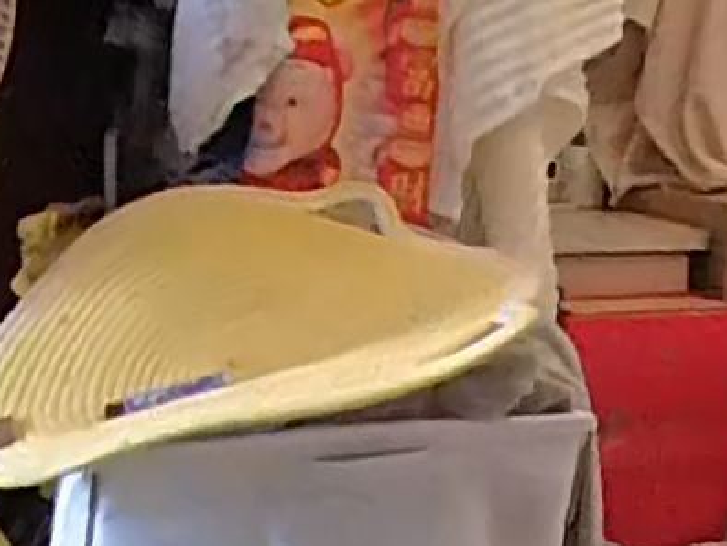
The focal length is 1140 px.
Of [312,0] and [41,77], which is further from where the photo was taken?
[41,77]

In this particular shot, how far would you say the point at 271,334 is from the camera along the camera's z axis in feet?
2.776

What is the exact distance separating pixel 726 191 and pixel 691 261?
0.392 feet

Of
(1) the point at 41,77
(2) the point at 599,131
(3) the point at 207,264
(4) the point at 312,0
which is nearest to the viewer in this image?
(3) the point at 207,264

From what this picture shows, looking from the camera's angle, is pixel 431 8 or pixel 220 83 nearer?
pixel 220 83

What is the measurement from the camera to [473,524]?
2.579ft

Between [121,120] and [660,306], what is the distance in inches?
29.73

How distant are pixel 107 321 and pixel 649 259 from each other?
956mm

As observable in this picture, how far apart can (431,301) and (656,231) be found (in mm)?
794

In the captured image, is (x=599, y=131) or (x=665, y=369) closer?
(x=665, y=369)

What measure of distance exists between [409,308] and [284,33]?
250 millimetres

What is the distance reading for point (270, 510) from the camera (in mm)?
736

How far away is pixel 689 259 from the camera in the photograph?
1.599m

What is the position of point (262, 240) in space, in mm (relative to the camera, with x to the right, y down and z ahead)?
(-73, -23, 834)

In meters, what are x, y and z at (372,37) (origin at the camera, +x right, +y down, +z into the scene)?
(0.008, -0.201, 0.980)

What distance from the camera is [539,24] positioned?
0.993m

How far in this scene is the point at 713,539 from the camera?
1578 mm

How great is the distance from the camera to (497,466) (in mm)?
778

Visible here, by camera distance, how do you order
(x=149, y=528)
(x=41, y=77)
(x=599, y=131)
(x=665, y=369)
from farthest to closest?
(x=599, y=131) → (x=665, y=369) → (x=41, y=77) → (x=149, y=528)

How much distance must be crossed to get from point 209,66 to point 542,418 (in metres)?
0.365

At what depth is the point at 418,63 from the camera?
38.61 inches

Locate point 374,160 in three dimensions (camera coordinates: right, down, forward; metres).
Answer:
(0.010, -0.101, 1.032)

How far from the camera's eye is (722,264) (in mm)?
1618
